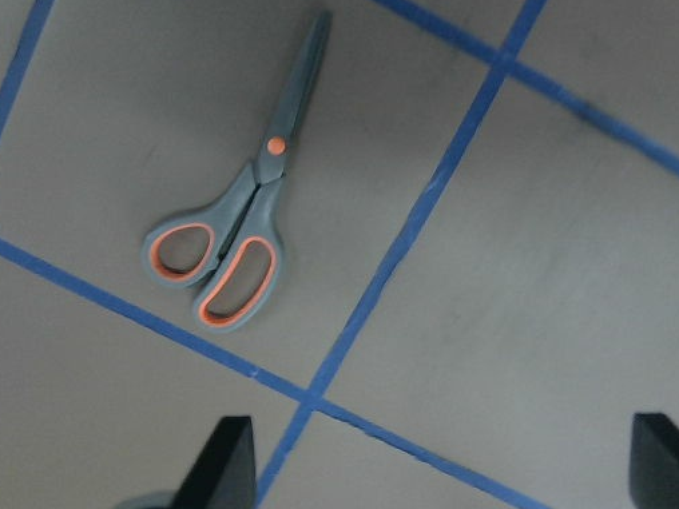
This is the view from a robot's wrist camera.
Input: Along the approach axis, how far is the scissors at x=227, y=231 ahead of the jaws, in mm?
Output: 197 mm forward.
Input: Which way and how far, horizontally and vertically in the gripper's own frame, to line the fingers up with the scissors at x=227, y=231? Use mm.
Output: It's 105 mm to the left and 50 mm up.
